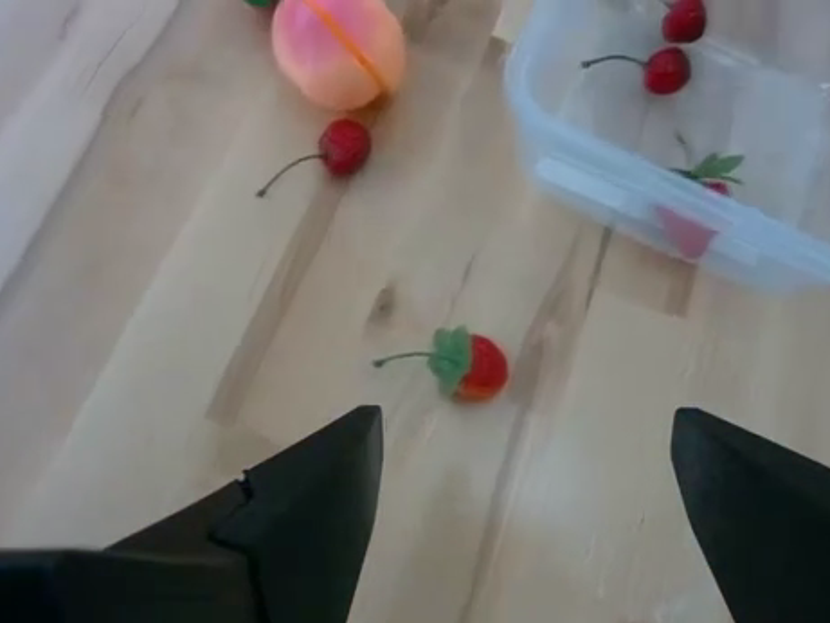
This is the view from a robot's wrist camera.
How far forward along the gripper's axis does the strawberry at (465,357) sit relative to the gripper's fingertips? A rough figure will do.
5 in
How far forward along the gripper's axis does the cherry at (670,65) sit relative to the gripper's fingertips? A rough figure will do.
9 in
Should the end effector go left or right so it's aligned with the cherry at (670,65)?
right
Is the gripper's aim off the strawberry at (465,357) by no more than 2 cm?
no
